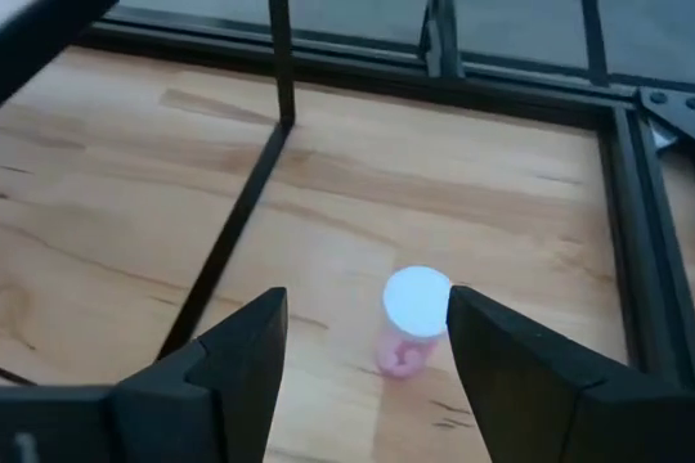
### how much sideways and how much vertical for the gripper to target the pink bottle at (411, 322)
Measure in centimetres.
right 1.7 cm; down 2.3 cm

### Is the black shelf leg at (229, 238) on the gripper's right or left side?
left

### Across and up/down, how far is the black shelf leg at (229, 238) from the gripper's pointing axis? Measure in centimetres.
left 6.7 cm; down 2.7 cm

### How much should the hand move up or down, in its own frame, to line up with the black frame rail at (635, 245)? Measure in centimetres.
down 2.4 cm

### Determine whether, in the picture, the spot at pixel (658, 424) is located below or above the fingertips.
below

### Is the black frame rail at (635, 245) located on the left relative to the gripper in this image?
no

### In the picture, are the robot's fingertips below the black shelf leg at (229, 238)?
yes

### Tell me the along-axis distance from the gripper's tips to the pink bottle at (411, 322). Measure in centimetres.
approximately 2.7 cm

